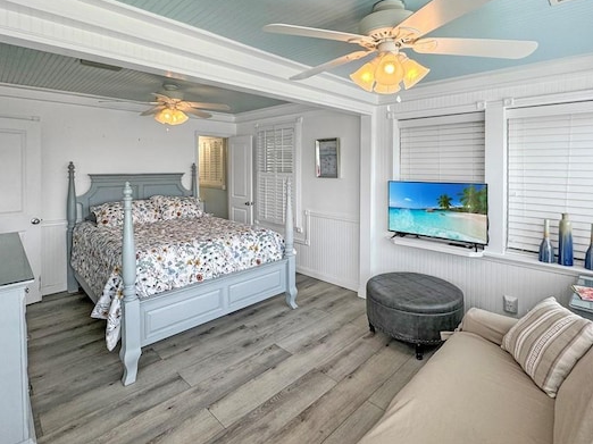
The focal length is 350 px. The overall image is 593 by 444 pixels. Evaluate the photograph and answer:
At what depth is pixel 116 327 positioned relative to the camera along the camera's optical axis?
102 inches

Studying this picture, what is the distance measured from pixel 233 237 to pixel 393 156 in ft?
6.21

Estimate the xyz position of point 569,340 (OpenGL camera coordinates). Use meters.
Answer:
(1.26, -0.54, -1.59)

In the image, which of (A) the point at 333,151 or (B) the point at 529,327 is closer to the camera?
(B) the point at 529,327

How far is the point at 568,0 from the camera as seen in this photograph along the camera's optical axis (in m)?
1.79

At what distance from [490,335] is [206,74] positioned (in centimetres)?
242

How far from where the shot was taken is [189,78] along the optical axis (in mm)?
2330

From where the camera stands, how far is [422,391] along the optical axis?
1557 mm

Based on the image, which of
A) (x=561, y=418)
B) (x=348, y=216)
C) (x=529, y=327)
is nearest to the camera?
(x=561, y=418)

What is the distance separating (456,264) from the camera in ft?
11.3

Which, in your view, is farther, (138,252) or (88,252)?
(88,252)

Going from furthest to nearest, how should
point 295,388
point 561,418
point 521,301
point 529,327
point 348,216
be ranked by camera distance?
point 348,216 > point 521,301 > point 295,388 > point 529,327 > point 561,418

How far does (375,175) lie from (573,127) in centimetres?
176

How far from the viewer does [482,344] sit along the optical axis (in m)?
1.98

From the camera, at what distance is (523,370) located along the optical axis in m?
1.72

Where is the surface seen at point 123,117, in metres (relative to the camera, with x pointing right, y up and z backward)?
(-2.29, 1.38, -4.68)

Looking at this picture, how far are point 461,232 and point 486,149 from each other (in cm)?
76

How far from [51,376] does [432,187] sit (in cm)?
353

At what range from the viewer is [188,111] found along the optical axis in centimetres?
385

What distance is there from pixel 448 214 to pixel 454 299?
873 millimetres

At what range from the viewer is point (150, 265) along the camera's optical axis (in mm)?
2746

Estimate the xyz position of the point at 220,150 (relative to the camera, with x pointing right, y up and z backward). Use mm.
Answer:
(-1426, 1349, -6674)

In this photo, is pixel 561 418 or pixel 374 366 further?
pixel 374 366
